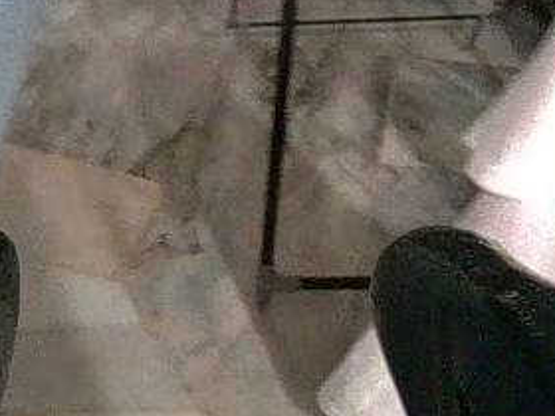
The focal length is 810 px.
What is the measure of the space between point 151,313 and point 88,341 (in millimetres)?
93

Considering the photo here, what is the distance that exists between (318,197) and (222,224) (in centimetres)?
16.4

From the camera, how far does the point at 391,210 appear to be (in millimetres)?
1259

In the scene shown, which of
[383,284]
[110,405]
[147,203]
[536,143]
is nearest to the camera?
[383,284]

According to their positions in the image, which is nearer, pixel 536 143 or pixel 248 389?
pixel 536 143

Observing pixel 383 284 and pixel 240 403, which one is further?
pixel 240 403

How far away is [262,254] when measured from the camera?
1042mm

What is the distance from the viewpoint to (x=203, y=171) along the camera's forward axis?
125.2 cm

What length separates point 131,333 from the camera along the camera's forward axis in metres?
1.01

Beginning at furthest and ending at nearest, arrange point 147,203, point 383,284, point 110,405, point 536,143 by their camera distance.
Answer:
1. point 147,203
2. point 110,405
3. point 536,143
4. point 383,284

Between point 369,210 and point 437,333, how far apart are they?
116.7 centimetres

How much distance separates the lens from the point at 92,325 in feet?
3.31

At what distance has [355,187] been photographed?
1.28 meters

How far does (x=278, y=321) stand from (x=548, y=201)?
47.9 cm

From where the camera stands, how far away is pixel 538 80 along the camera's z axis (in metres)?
0.63

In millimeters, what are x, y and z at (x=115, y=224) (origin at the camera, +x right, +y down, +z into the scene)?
(-232, 24, 1143)

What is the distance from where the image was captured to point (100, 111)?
4.316 ft

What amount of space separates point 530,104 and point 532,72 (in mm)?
26

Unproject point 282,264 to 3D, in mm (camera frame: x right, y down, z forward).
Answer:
(5, 78, 1138)

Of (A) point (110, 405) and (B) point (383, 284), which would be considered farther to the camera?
(A) point (110, 405)

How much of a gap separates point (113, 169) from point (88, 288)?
0.788 ft

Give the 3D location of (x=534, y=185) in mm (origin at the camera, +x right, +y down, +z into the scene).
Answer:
(191, -17, 651)

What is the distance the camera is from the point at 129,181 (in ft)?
3.98
